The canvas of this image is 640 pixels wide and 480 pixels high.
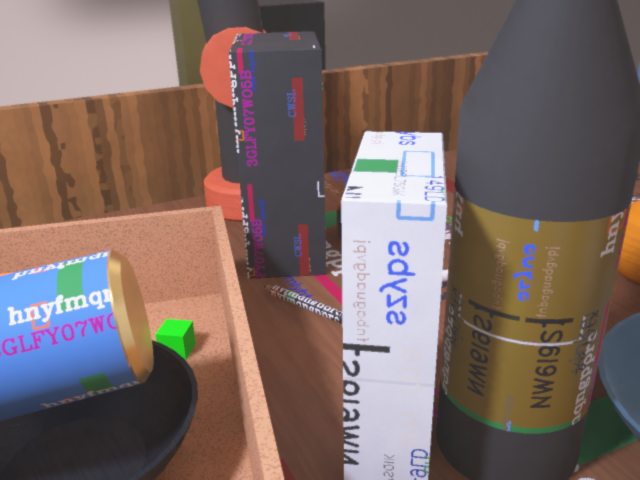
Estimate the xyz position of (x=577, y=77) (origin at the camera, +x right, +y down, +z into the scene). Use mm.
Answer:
(96, -61, 232)

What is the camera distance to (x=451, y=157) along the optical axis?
79.8 centimetres

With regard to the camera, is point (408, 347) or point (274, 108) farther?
point (274, 108)

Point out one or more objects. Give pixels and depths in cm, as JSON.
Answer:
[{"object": "pen", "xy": [306, 303], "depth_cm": 47.1}, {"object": "box", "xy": [280, 152], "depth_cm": 47.5}]

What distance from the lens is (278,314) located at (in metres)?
0.471

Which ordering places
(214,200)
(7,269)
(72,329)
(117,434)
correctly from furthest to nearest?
(214,200) → (7,269) → (117,434) → (72,329)

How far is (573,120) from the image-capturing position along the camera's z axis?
9.18 inches

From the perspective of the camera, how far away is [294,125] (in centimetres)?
46.7

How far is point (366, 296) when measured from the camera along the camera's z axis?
251 mm

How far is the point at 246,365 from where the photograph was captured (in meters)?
0.292

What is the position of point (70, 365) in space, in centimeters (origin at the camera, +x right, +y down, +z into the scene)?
(-10.8, 5.4, 27.0)

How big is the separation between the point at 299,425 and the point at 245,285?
17.3 centimetres

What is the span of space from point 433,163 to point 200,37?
1.373 meters

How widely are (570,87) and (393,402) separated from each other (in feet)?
0.483

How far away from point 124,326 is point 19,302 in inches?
1.81

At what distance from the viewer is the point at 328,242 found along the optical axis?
1.907ft

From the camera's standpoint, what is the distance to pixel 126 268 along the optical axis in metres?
0.303

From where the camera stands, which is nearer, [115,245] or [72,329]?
[72,329]
